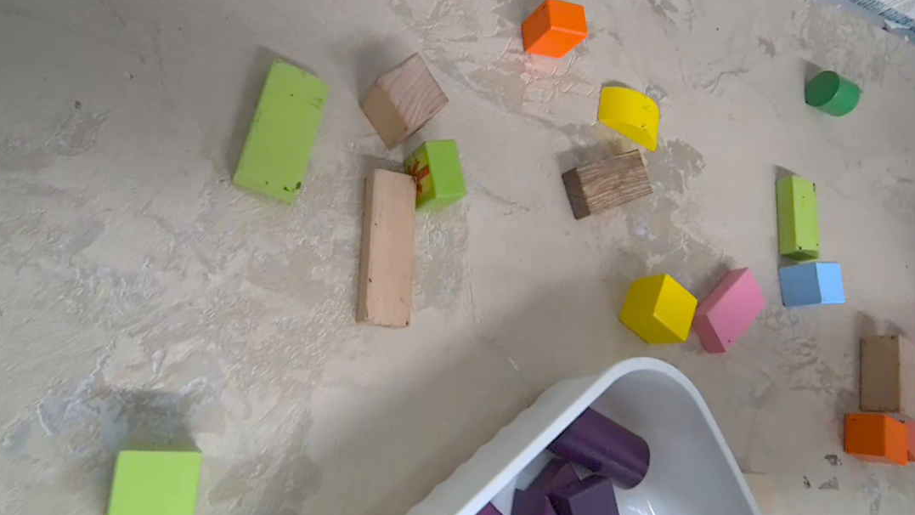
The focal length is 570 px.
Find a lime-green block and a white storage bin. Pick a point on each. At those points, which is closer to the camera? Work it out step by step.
Lime-green block: pixel (281, 138), depth ≈ 26.9 cm
White storage bin: pixel (694, 500), depth ≈ 32.4 cm
Comparison: 26.9 < 32.4
Closer: lime-green block
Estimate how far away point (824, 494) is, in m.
0.422
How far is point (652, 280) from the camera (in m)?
0.355
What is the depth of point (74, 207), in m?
0.239
